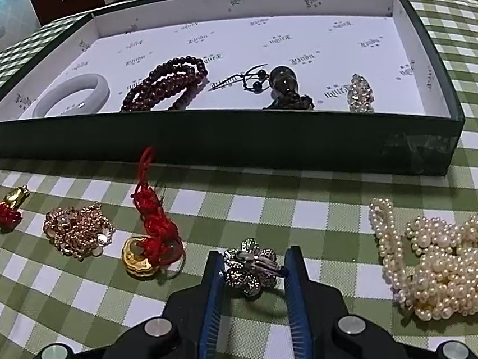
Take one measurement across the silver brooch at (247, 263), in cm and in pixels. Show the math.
Real span ≈ 1.8 cm
Edges: (239, 249), (263, 289)
Span in pixels = √((263 - 239)² + (289 - 249)²) = 47 px
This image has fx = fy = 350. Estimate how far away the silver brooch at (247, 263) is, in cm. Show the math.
Distance = focal length × real span / span in pixels = 350 × 1.8 / 47 = 13.4 cm
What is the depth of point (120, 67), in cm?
28.1
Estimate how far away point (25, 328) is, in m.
0.12
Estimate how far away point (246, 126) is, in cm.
14.9
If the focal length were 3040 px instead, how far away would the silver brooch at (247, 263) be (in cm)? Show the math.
Distance = focal length × real span / span in pixels = 3040 × 1.8 / 47 = 116.4 cm
